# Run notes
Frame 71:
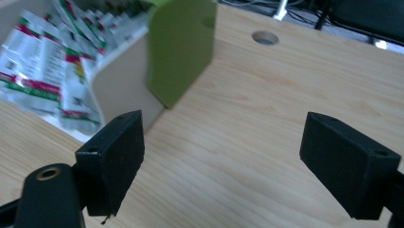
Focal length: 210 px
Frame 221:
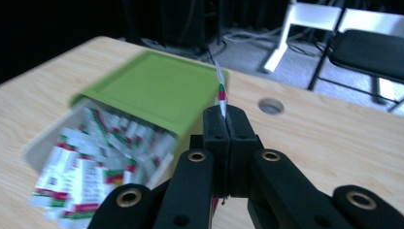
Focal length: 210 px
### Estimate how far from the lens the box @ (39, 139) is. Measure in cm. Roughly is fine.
21

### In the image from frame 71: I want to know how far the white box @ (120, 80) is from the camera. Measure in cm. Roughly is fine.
16

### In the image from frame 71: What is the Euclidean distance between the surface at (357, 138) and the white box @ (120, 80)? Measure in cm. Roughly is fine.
15

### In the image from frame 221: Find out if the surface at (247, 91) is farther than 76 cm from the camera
nope

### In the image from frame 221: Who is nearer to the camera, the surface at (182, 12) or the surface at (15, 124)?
surface at (15, 124)

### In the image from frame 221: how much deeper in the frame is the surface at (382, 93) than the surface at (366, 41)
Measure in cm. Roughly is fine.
36

